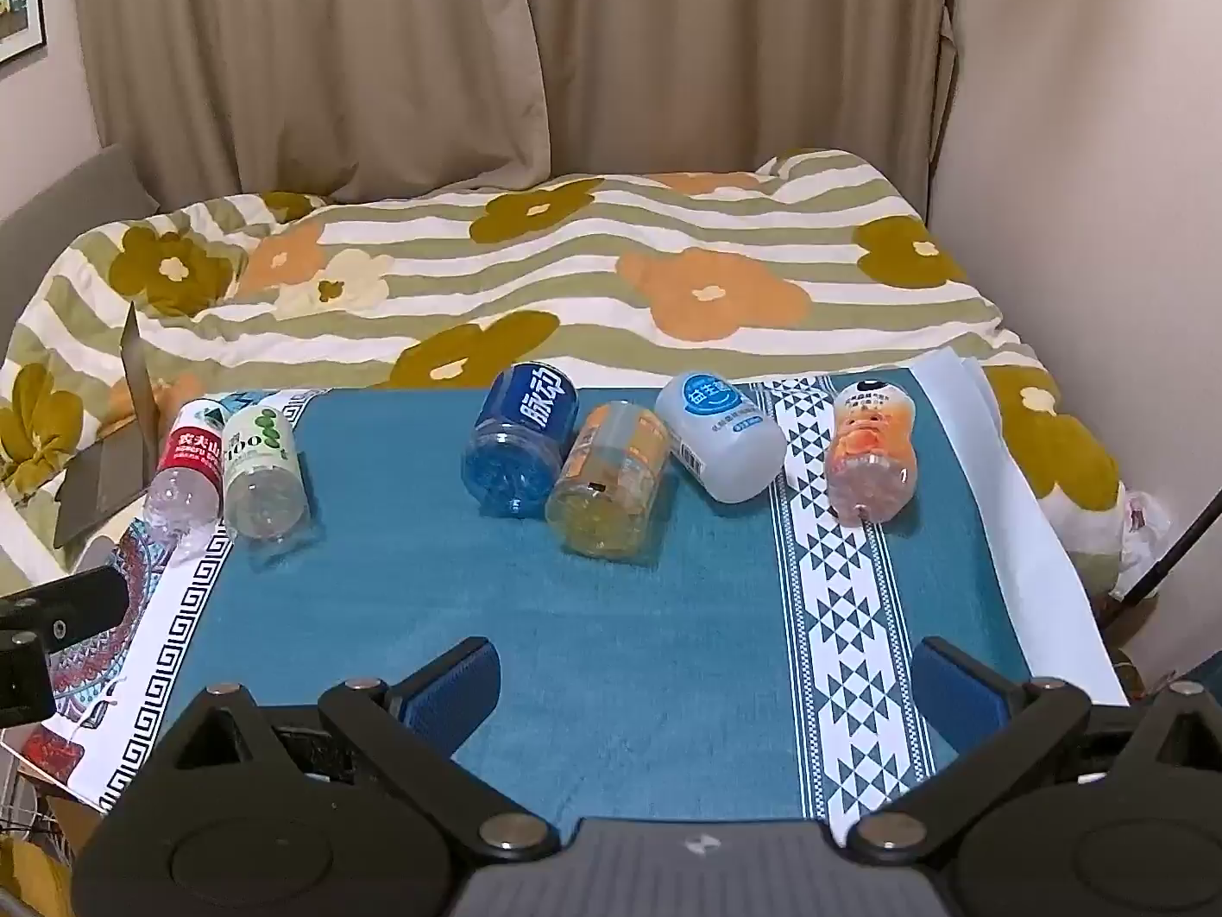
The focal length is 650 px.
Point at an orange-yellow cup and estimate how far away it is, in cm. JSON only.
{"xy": [608, 479], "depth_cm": 35.1}
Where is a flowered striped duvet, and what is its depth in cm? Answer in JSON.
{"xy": [559, 253], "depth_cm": 96.4}
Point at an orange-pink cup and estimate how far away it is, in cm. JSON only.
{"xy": [870, 447], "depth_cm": 37.1}
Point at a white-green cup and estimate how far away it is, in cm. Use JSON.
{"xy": [262, 469], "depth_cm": 35.5}
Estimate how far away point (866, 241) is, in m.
1.054
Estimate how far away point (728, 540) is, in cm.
39.4
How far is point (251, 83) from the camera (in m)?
1.064
